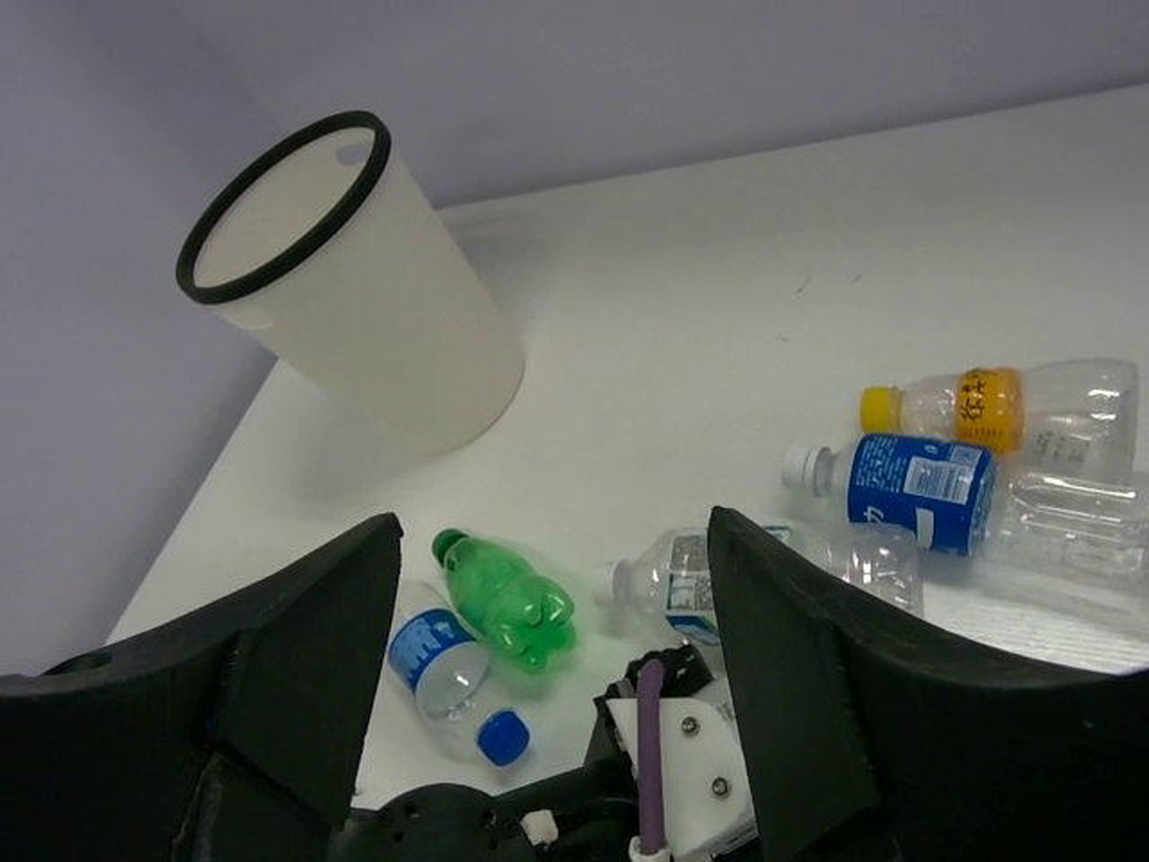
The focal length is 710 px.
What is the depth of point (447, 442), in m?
0.639
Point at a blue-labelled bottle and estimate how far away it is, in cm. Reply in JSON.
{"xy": [916, 494], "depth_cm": 38.5}
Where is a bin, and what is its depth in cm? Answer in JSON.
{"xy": [361, 306], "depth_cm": 50.5}
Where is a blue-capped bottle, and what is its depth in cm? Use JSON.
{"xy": [451, 683], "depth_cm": 46.0}
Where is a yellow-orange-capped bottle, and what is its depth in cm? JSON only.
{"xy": [988, 404], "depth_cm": 40.0}
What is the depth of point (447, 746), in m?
0.491
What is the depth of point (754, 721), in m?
0.112
